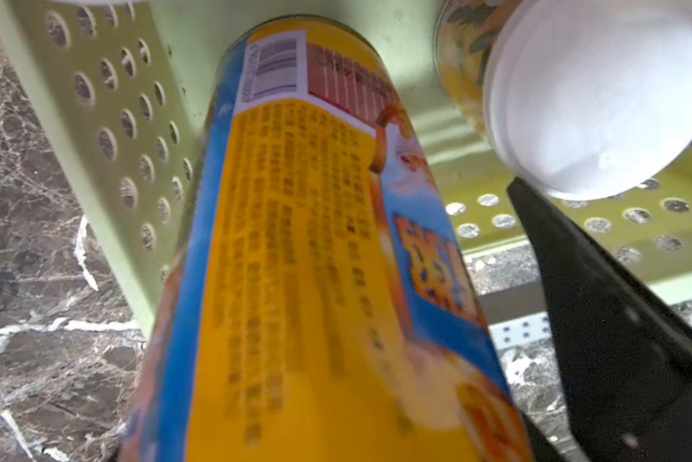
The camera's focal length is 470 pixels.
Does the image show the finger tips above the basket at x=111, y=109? No.
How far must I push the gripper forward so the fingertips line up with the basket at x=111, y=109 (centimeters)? It's 6.5cm.
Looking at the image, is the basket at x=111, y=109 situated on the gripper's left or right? Left, I think.
